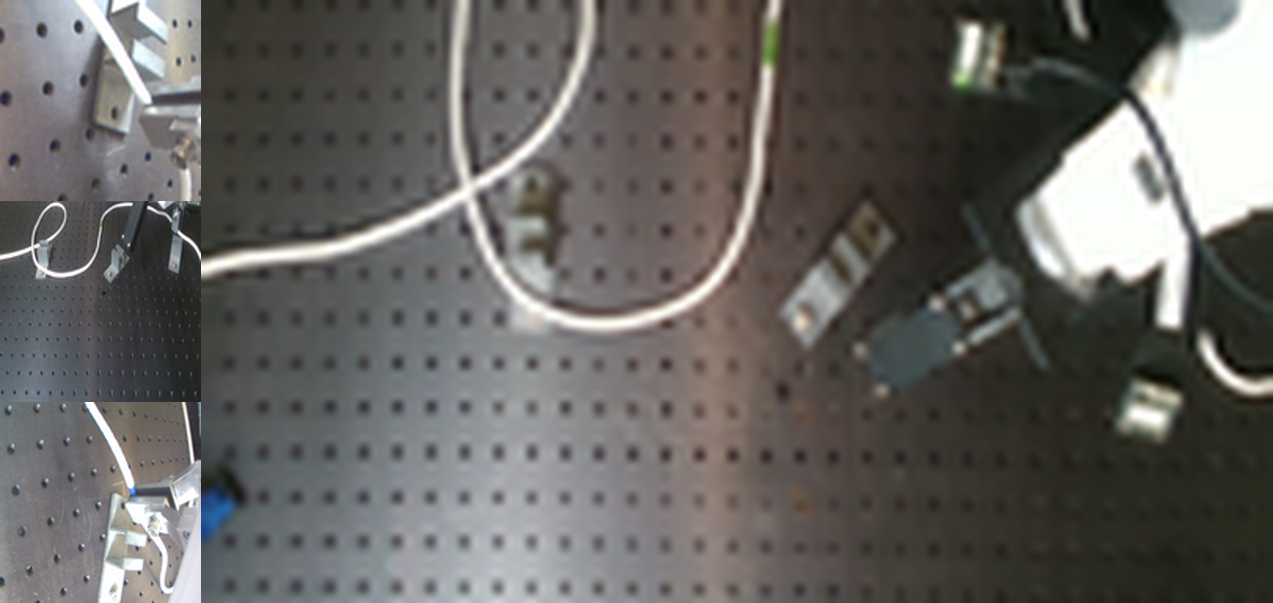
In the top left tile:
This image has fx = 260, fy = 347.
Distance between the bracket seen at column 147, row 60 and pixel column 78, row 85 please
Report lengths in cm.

about 4.1 cm

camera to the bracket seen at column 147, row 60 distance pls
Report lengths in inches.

about 5.8 in

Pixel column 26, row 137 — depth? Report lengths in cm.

about 13.0 cm

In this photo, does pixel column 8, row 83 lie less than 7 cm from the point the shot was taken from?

no

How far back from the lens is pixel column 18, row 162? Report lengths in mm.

about 130 mm

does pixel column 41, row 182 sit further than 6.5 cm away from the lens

yes

